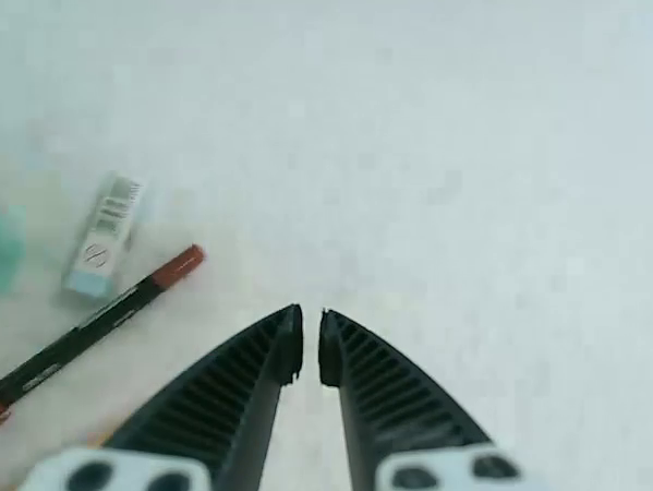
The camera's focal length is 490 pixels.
**What's the depth of the spot at pixel (201,138) in this frame (cm)? Roughly is fine. Don't use digits.**
Twenty-six centimetres.

**Give the depth of the spot at pixel (559,351) relative to the camera. (in cm) Roughly is fine. Don't use digits.**
Twenty-four centimetres.

**camera to the spot at pixel (156,429) distance pls
(in cm) Roughly is fine. Don't use digits.**
Nine centimetres.

**More than 60 centimetres between the camera and the spot at pixel (305,220)? (Y/N)**
N.

**The spot at pixel (613,236) and the spot at pixel (337,416): which of them is farther from the lens?**
The spot at pixel (613,236).

**Camera distance of the spot at pixel (381,423) (cm)? Roughly is fine. Don't use digits.**
Nine centimetres.

